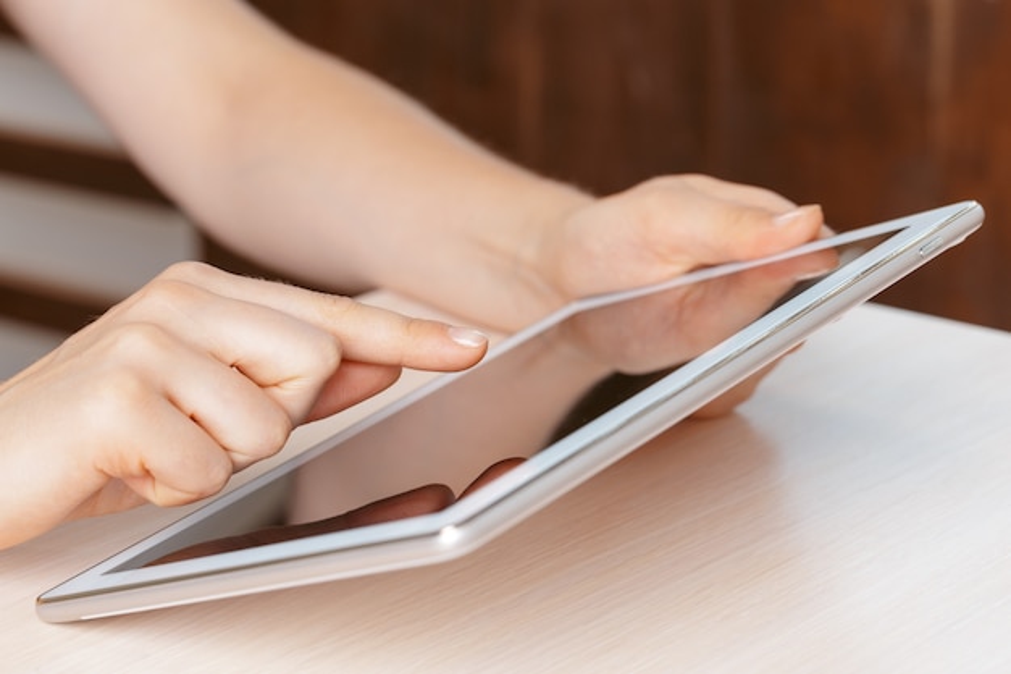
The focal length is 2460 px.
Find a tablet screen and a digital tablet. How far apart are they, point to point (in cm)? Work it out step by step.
Tablet screen: pixel (504, 411), depth: about 60.2 cm
Digital tablet: pixel (509, 429), depth: about 58.1 cm
Difference in the image plane: about 0.4 cm
Depth difference = 60.2 - 58.1 = 2.1 cm
Distance = sqrt(difference in the image plane^2 + depth difference^2) = sqrt(0.4^2 + 2.1^2) = 2.1 cm
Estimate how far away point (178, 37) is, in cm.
84.6
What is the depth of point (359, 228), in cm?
78.8
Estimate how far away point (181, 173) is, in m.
0.856
